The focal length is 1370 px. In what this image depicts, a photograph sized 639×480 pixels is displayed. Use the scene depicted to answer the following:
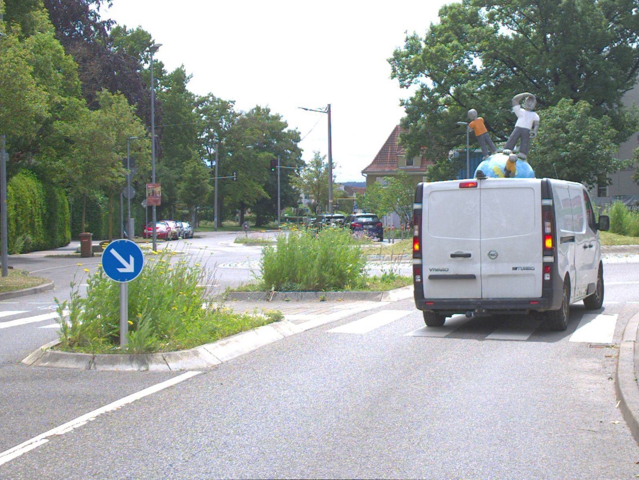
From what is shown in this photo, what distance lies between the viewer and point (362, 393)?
1168 centimetres

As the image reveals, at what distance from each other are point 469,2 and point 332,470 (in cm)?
7257

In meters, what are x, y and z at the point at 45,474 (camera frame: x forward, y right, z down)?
(7.95, -1.59, 1.35)

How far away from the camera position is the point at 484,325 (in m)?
18.4

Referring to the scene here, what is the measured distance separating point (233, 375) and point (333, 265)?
37.7ft

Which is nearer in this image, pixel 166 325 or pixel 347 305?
pixel 166 325

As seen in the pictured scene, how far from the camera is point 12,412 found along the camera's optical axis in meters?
10.2

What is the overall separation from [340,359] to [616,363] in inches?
113

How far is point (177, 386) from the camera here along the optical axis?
11.7 metres

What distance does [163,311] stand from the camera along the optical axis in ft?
46.0

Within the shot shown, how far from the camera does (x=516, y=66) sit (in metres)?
75.7

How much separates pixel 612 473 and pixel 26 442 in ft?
12.2

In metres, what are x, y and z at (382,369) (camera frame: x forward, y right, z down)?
(13.29, 0.61, 1.25)

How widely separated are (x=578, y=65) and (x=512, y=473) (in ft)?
223

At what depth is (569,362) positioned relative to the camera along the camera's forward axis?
46.5 ft

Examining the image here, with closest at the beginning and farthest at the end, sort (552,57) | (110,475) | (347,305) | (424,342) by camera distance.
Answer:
(110,475) → (424,342) → (347,305) → (552,57)

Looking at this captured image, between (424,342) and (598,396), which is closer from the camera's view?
(598,396)

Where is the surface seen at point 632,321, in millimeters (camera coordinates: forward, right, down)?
(18783, 4285, 1106)

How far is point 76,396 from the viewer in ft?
35.8

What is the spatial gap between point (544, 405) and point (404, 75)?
66.2 meters

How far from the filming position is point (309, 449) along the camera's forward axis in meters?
8.82

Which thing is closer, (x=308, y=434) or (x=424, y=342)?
(x=308, y=434)

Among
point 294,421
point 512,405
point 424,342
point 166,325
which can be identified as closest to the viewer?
point 294,421
